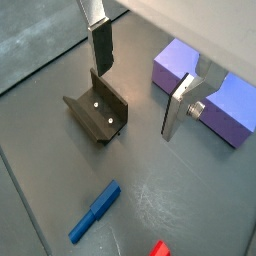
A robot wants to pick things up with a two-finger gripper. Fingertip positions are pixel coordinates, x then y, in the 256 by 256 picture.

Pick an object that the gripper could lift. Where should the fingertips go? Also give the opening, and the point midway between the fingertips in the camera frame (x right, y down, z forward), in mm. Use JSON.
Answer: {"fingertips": [[89, 200], [104, 225]], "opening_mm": 43, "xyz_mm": [-50, 111, 271]}

